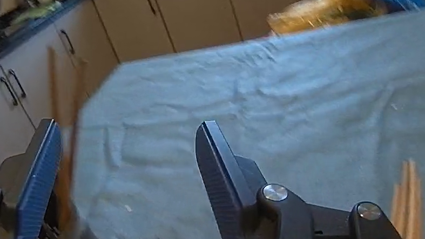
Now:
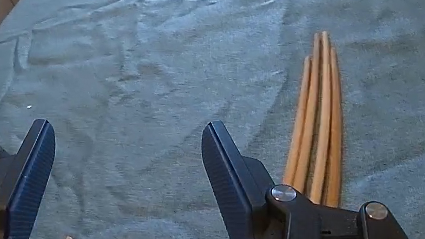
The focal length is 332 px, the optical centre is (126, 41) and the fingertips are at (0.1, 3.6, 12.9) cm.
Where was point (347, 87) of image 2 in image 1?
out of view
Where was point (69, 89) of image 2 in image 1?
[173, 197]
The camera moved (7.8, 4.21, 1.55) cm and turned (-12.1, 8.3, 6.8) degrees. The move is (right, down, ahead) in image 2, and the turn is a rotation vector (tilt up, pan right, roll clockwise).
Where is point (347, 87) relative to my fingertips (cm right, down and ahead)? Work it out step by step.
Same point in image 1: out of view, so can't triangulate
Estimated depth ≈ 21.1 cm
Right of the camera ≈ 16.9 cm
Down from the camera ≈ 3.5 cm
Offset = (right, down, depth) − fingertips = (16.9, 3.5, 21.1) − (0.1, 3.6, 12.9) = (16.8, -0.1, 8.2) cm
Between the fingers? no
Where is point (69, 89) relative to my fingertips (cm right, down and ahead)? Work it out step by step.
Same point in image 1: (173, 197)
Lens distortion: too large to triangulate
Estimated depth ≈ 35.5 cm
Right of the camera ≈ -6.2 cm
Down from the camera ≈ 5.3 cm
Offset = (right, down, depth) − fingertips = (-6.2, 5.3, 35.5) − (0.1, 3.6, 12.9) = (-6.3, 1.7, 22.6) cm
Between the fingers? no
